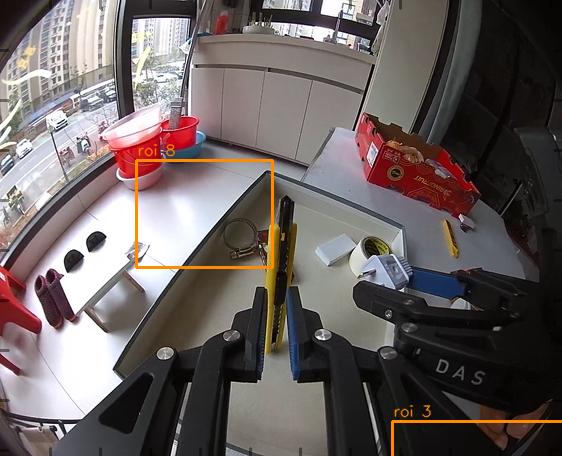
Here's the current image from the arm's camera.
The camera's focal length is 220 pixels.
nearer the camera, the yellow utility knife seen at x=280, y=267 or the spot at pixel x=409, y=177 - the yellow utility knife seen at x=280, y=267
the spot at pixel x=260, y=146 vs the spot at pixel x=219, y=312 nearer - the spot at pixel x=219, y=312
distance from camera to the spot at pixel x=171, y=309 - 0.16 meters
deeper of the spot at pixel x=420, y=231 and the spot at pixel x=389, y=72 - the spot at pixel x=389, y=72
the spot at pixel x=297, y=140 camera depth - 1.23 meters
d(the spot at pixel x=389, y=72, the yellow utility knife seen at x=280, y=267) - 1.06 meters
